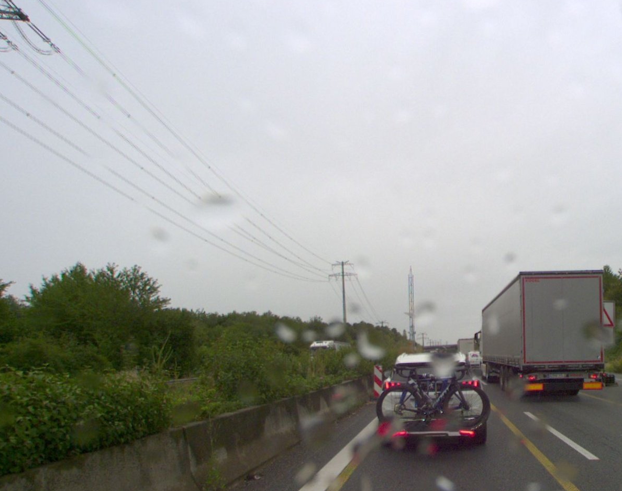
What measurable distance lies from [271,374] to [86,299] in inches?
1455

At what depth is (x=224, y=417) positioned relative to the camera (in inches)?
254

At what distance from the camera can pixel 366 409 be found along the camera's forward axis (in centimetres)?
1373

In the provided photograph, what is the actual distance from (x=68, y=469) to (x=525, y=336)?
491 inches

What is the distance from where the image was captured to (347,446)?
826cm

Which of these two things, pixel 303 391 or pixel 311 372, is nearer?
pixel 303 391

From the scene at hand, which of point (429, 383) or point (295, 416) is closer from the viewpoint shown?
point (429, 383)

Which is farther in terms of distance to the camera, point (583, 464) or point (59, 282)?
point (59, 282)

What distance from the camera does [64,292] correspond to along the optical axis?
156 feet

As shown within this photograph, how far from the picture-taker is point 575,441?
742 centimetres

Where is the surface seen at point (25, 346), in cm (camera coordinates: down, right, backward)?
(655, -1684, -3580)

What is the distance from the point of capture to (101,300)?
159 ft

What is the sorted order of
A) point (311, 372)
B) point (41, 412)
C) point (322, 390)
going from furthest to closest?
point (311, 372) > point (322, 390) > point (41, 412)

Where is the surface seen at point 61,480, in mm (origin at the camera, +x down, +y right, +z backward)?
(1658, -1709, -3859)

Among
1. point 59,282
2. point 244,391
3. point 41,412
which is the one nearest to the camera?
point 41,412

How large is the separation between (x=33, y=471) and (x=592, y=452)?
6665 millimetres

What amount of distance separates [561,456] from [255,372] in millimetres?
4817

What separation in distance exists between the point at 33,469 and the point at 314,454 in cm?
466

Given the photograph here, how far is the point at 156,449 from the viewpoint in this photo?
198 inches

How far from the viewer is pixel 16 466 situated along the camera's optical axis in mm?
3685

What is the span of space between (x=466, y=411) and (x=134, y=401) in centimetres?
436

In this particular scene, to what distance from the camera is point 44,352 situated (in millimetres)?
34299

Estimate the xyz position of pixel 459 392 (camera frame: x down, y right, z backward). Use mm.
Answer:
(2194, 2272, -7318)
